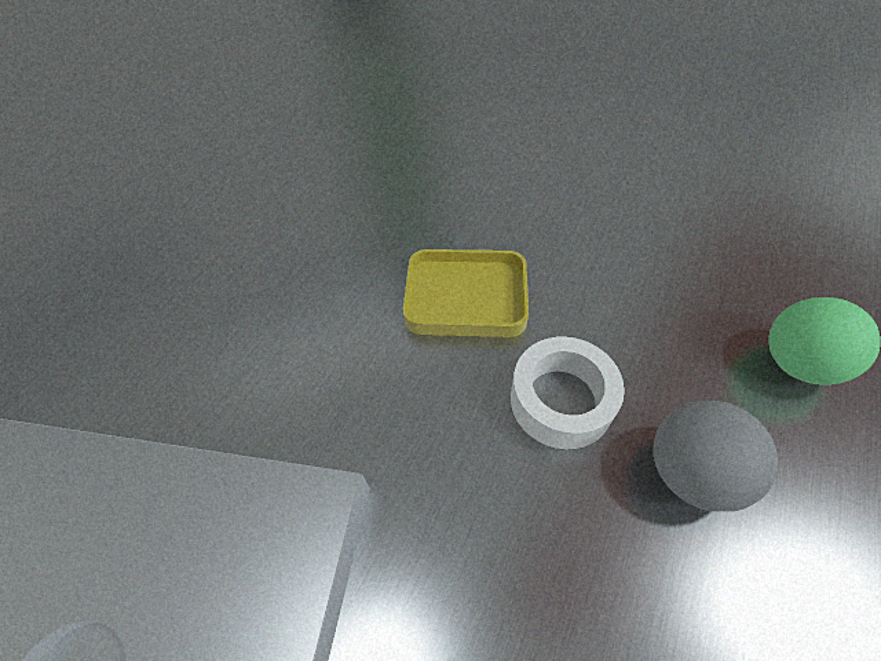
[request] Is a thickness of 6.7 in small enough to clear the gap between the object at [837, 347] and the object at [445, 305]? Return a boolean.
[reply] false
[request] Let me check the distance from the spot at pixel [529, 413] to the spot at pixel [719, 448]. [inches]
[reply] around 2.8 in
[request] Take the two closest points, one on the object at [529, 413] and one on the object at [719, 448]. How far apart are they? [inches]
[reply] around 0.6 in
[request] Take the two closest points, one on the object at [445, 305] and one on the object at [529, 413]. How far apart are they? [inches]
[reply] around 0.7 in
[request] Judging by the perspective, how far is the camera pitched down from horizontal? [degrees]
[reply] around 56 degrees
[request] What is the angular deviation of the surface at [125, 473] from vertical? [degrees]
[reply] around 90 degrees
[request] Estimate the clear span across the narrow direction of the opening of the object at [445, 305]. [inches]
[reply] around 1.9 in
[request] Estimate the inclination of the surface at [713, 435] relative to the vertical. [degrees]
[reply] around 68 degrees
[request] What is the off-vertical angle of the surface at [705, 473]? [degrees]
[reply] around 39 degrees
